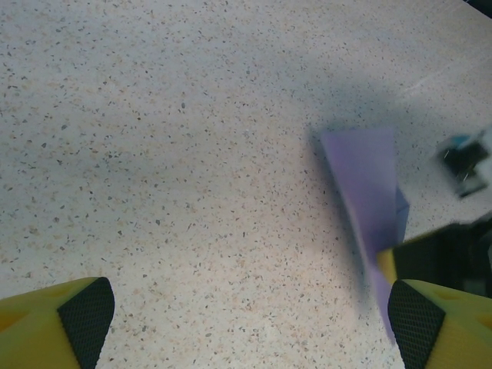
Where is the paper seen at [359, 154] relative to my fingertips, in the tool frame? 0.122 m right / 0.050 m down / 0.251 m forward
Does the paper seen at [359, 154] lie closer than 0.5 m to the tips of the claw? yes
